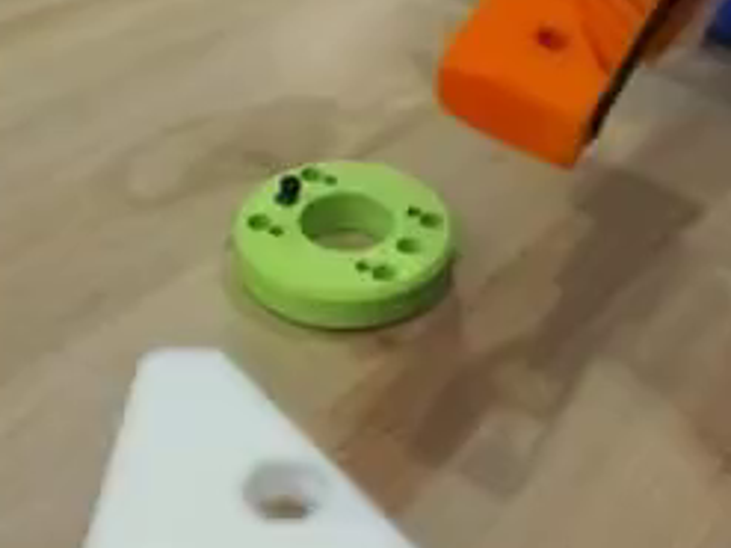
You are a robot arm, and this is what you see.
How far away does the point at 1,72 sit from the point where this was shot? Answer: Roughly 21.7 inches from the viewpoint.
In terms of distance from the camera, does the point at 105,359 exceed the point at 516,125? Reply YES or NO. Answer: YES.
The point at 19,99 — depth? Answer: About 21.0 inches.
